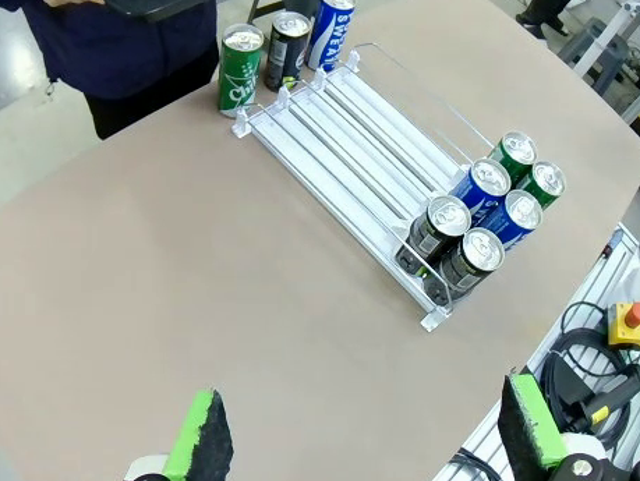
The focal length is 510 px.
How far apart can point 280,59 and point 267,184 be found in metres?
0.182

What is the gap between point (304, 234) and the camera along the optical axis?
63.7cm

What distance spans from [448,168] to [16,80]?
1778mm

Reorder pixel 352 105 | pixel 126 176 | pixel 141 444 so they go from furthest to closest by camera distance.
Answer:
1. pixel 352 105
2. pixel 126 176
3. pixel 141 444

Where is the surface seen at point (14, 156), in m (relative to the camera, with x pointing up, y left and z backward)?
(0.301, 1.078, -1.548)

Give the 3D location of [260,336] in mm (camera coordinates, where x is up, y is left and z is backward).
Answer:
(-109, 68, -567)

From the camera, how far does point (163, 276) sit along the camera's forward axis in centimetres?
57.2

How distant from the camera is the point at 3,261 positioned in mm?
532

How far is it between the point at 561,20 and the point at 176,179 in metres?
3.011

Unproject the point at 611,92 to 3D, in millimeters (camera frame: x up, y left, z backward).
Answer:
(890, -1726, -2574)

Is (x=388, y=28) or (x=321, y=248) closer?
(x=321, y=248)

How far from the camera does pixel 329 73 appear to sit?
0.770m

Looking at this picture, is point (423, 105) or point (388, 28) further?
point (388, 28)

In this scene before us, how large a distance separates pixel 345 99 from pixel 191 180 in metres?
0.271

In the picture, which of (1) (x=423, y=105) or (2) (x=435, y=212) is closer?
(2) (x=435, y=212)

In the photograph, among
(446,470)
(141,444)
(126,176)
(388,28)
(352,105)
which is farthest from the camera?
(388,28)

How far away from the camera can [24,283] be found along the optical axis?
0.527 meters

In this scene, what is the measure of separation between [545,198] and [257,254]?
0.364 meters

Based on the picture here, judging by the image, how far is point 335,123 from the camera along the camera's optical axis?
2.380 ft

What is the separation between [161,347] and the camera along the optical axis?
1.753ft

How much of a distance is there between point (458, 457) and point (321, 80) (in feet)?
1.976

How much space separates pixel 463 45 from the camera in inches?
35.43

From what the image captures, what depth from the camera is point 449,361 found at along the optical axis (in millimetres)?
603
